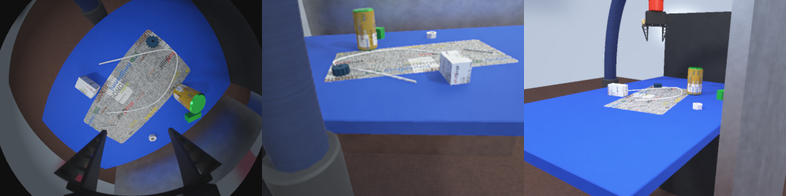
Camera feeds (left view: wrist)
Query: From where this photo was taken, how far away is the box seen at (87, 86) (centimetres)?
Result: 25.3 centimetres, roughly.
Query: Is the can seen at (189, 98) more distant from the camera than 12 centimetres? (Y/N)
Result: Y
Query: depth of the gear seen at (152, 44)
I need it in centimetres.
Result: Roughly 23.1 centimetres from the viewpoint.
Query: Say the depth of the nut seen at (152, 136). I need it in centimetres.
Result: Estimated at 37.0 centimetres.
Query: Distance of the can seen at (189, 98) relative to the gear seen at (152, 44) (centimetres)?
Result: It's about 19.9 centimetres.
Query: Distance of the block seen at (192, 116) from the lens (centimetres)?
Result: 30.7 centimetres.
